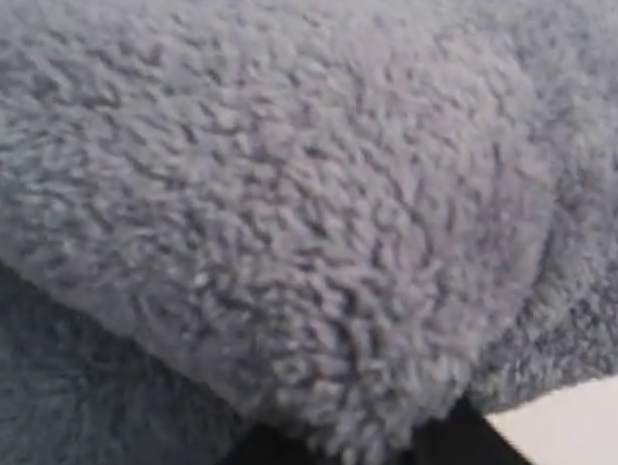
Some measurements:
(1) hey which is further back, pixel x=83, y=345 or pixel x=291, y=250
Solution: pixel x=83, y=345
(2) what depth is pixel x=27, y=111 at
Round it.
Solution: 0.10m
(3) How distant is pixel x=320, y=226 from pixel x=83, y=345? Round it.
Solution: 0.05m
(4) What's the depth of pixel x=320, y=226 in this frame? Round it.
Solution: 0.09m
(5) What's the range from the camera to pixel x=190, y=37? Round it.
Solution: 0.11m
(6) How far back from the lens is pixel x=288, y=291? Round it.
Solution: 0.09m
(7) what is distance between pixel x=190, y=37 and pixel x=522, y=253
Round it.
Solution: 0.05m
